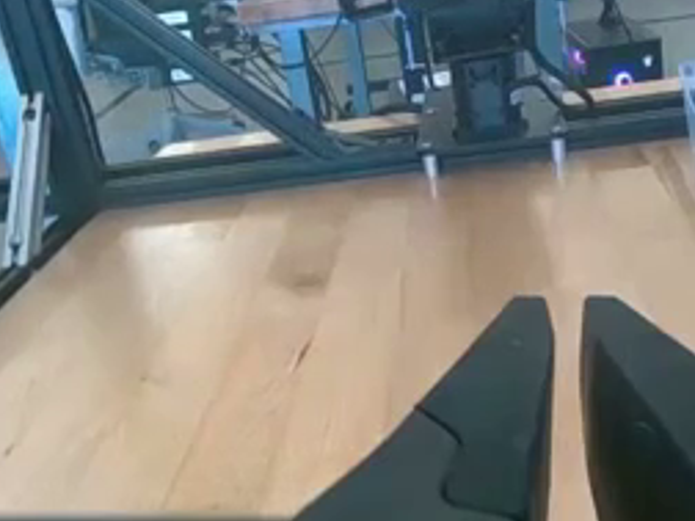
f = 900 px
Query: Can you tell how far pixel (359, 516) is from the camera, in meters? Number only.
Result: 0.060
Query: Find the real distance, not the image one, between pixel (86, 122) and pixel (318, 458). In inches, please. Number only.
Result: 18.7
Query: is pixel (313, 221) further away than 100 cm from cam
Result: nope
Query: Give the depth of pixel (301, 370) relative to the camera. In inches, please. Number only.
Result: 19.4
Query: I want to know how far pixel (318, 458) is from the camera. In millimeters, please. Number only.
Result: 419
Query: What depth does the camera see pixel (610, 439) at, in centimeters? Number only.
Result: 9.1
